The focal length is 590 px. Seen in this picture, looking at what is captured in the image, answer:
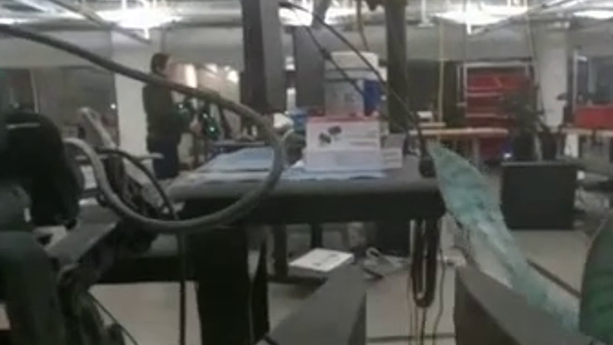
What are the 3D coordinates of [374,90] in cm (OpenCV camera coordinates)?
(14.0, -16.5, 119.2)

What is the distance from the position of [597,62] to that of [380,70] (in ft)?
12.48

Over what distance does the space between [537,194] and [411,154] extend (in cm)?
380.7

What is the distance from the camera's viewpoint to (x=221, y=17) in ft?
15.07

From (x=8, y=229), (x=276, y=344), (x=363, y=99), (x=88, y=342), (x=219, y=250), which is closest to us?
(x=276, y=344)

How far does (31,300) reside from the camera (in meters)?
0.23

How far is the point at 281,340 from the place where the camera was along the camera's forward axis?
75 mm

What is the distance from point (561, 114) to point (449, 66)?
0.93 m

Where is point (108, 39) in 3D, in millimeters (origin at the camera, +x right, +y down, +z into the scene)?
(-1516, -1026, 4714)

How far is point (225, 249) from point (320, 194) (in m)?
0.15

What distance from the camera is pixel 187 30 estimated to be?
464.5cm

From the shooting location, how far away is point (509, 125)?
450.9 centimetres

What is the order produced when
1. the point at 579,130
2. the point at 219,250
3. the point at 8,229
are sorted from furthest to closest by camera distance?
1. the point at 579,130
2. the point at 219,250
3. the point at 8,229

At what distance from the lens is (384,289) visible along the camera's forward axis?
327.5 cm

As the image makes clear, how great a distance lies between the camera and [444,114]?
4591 millimetres

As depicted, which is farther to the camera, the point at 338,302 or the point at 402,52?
the point at 402,52

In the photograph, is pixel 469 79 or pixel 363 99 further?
pixel 469 79

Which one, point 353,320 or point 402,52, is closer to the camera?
point 353,320

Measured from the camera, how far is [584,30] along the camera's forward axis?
14.134 feet

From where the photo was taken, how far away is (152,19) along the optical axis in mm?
4655

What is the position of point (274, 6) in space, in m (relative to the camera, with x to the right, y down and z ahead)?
(-0.040, -0.217, 0.786)

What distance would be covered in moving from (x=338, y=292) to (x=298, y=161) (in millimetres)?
915

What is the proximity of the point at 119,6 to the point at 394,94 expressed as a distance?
13.135 feet
